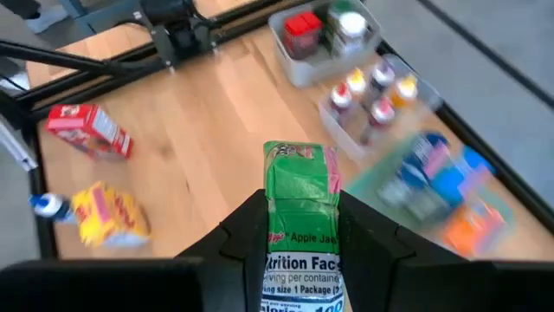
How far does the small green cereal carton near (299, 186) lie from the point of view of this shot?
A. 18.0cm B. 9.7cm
B
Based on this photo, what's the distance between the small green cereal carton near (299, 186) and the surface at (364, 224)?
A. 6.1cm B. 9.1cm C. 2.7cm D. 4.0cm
C
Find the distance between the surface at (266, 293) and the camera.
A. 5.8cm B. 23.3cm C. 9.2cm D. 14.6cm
C
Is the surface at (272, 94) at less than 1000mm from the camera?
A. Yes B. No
A
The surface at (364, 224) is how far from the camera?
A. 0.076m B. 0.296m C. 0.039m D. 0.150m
A
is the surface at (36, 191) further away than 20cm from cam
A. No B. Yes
B
